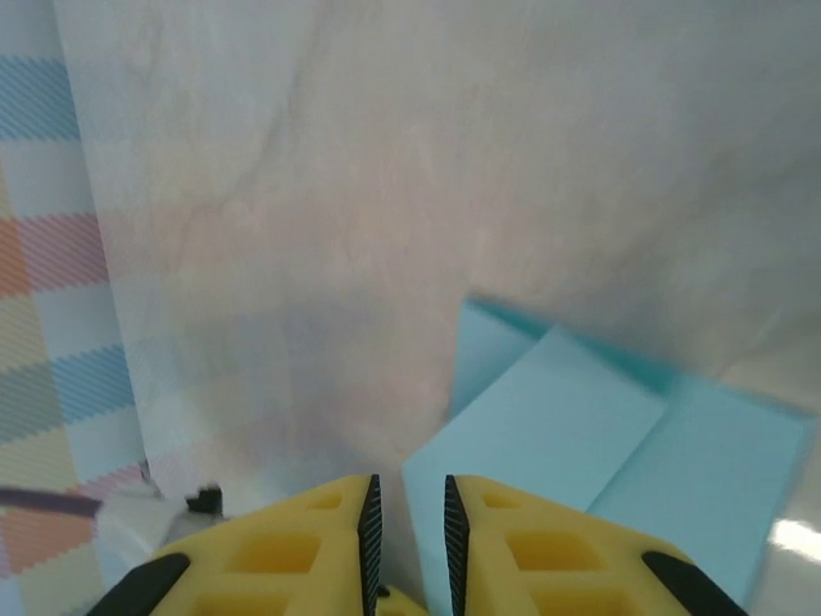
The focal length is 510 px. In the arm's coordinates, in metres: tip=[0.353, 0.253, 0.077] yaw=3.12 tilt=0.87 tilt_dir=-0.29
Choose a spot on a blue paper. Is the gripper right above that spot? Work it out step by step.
Blue paper: pixel (552, 430)
Where the gripper would land: (593, 399)
Gap right in the image ≈ -0.011 m
Gap up in the image ≈ -0.014 m
Image right, in the arm's axes = (cos(yaw), sin(yaw)) = (cos(3.12), sin(3.12)) = (-1.000, 0.022)
Image up, in the arm's axes = (-sin(yaw), cos(yaw)) = (-0.022, -1.000)
Move = gap right × image right + gap up × image up = -0.011 × (-1.000, 0.022) + (-0.014) × (-0.022, -1.000) = (0.011, 0.014) m
Target = tip + move = (0.353, 0.253) + (0.011, 0.014) = (0.364, 0.267) m
Distance to move = √(0.011² + 0.014²) = 0.018 m
Lined up (within 0.02 m)? 0.018 < 0.02, so yes
